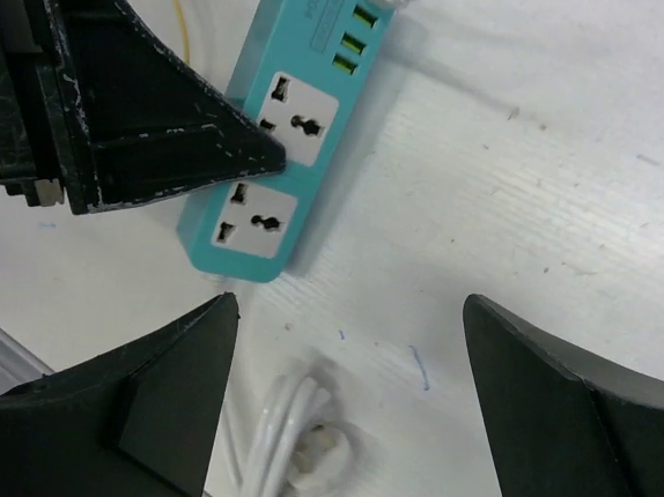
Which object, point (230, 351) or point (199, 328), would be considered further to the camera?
point (230, 351)

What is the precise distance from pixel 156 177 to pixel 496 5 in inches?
6.99

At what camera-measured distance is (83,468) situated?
0.217ft

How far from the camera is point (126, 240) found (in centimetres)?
28.8

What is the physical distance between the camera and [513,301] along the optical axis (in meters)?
0.215

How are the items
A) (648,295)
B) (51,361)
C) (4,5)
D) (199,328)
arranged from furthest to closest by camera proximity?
(51,361)
(648,295)
(4,5)
(199,328)

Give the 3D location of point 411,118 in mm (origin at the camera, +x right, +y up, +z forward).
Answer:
(40, 66, 230)

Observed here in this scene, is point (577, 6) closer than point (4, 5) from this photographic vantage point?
No

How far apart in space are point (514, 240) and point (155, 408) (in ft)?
0.586

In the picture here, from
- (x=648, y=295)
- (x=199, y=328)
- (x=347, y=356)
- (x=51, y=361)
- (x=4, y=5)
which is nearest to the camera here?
(x=199, y=328)

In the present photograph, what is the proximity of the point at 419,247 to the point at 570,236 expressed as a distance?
0.071 metres

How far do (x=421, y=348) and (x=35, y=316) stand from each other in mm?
259

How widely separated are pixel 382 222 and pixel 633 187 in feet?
0.385

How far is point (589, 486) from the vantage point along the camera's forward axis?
6.9cm

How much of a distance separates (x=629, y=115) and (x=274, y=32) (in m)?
0.161

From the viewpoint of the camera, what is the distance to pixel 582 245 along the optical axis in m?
0.205

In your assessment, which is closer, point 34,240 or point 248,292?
point 248,292

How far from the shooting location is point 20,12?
13.8cm

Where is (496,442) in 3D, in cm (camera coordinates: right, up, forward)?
(4.2, -5.0, 11.4)

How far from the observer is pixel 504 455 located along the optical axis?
10.8 cm

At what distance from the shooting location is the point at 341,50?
0.197 meters

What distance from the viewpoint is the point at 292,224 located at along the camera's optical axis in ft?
0.736

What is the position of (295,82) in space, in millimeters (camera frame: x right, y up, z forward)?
(-15, 71, 194)
